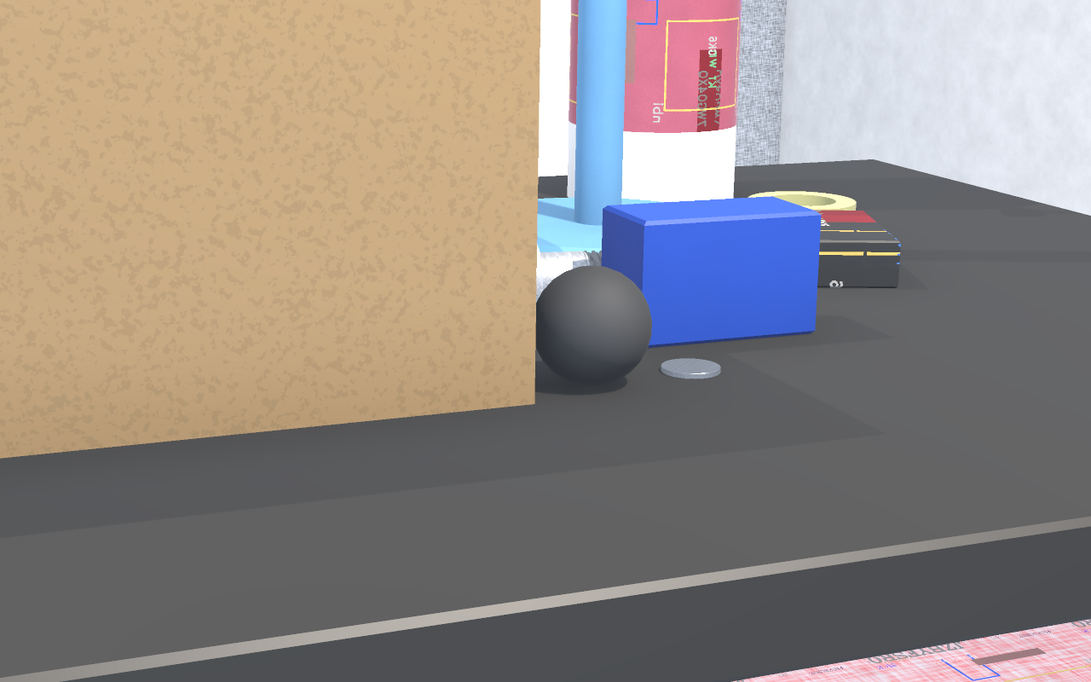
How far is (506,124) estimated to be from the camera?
566mm

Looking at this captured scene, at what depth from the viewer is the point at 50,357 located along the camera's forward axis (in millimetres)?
528

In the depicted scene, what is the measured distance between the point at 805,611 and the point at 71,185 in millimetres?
234

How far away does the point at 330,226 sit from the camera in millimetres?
551

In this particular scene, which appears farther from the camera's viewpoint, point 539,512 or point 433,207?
point 433,207

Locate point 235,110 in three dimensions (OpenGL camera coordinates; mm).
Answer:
(-89, 66, -532)

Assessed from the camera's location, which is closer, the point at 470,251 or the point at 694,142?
the point at 470,251

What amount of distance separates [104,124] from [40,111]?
0.058 feet

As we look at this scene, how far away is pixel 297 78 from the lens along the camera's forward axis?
0.537 m

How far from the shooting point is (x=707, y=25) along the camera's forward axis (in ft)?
3.019

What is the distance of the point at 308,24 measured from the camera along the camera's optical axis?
53.4cm

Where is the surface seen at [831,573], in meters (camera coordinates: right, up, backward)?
(0.072, -0.058, -0.463)

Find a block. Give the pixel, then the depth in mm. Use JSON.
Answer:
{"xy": [718, 266], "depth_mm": 666}

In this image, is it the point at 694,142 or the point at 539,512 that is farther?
the point at 694,142

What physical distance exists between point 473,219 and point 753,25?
4.136 meters

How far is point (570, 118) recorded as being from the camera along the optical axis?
960mm

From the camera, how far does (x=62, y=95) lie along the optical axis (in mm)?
512

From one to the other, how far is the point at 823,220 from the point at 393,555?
398 mm
